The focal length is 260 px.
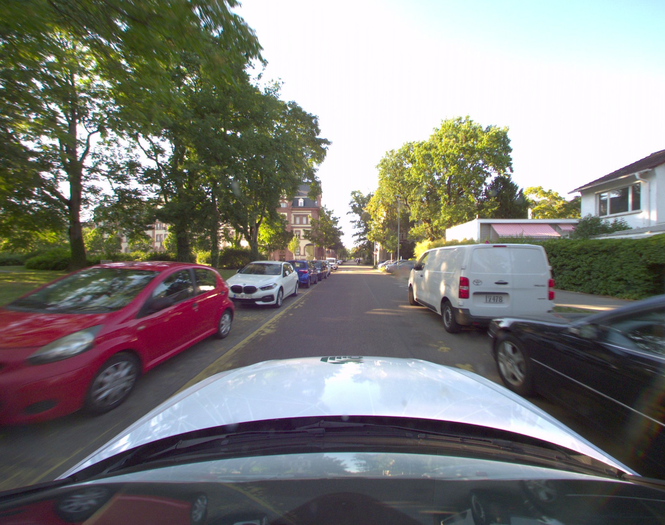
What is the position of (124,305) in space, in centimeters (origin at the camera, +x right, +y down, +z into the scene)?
(-234, 48, 299)

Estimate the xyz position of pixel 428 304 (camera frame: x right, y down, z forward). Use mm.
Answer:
(2503, 1070, 6732)

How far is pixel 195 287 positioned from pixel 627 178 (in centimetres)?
2073

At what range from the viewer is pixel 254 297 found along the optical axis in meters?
7.66

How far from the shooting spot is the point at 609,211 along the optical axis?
1463 cm

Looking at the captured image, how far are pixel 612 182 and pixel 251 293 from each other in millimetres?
19980

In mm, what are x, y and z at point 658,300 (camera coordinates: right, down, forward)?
(2220, 259, 1721)

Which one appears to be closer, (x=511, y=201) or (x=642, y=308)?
(x=642, y=308)

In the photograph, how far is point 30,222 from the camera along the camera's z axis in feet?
45.5

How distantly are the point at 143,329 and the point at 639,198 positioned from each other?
20.7 metres

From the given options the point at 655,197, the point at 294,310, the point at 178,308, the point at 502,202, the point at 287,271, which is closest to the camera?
the point at 178,308

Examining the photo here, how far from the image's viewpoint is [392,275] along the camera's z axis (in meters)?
25.4

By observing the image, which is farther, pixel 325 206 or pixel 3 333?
pixel 325 206

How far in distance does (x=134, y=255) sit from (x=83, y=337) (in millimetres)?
72889

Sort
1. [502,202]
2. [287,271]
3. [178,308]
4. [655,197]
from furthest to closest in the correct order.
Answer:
[502,202], [655,197], [287,271], [178,308]

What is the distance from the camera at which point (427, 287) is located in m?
6.92

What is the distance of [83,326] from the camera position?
262 cm

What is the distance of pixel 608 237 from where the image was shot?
10907 millimetres

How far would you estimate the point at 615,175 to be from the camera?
13.9m

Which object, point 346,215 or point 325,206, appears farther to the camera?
point 346,215

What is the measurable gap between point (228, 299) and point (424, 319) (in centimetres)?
473

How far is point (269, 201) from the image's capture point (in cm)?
1689

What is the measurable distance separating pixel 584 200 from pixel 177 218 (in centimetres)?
2478
